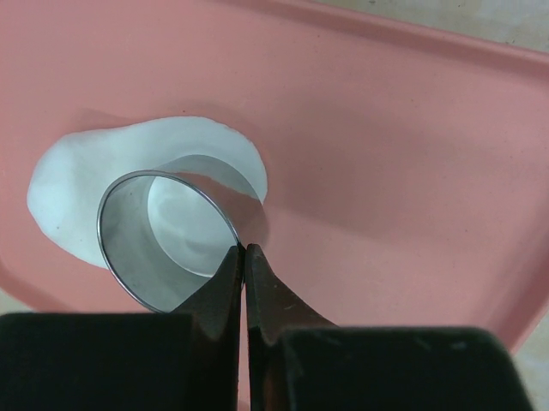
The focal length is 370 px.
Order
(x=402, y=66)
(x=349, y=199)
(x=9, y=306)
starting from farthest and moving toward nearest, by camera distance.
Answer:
(x=9, y=306), (x=349, y=199), (x=402, y=66)

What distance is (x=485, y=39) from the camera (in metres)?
0.13

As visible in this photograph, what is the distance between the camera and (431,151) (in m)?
0.15

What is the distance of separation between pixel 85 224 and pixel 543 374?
0.721ft

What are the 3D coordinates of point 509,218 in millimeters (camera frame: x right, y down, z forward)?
(89, 5, 146)

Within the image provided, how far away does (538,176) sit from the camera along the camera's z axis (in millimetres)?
139

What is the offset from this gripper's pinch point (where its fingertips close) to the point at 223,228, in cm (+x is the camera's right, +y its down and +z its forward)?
(-1.3, -0.8, 2.8)

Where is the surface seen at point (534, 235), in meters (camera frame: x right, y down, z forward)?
(0.097, 0.011, 0.146)

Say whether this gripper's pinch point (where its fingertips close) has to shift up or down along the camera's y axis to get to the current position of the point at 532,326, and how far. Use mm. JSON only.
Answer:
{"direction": "down", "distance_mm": 29}

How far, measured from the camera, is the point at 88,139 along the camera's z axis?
0.583 ft

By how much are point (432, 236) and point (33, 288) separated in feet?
0.86

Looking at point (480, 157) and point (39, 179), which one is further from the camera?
point (39, 179)

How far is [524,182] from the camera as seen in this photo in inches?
5.56

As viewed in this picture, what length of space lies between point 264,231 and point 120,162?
80 mm

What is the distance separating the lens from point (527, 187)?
14.1 cm

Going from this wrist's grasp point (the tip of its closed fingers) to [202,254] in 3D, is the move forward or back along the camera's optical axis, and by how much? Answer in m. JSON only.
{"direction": "forward", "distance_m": 0.035}

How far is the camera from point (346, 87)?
149mm

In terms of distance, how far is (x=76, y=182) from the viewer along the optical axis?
0.574 ft

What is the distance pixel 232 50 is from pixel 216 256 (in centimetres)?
9.6

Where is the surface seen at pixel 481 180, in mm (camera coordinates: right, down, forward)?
(78, -10, 145)

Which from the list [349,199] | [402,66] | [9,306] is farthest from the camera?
[9,306]

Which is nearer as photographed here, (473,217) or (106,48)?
(473,217)

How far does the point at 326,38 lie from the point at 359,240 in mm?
85

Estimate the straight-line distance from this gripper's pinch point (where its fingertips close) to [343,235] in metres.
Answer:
0.05

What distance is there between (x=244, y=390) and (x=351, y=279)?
116 millimetres

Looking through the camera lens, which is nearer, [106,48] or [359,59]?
[359,59]

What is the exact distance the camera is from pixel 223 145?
171 millimetres
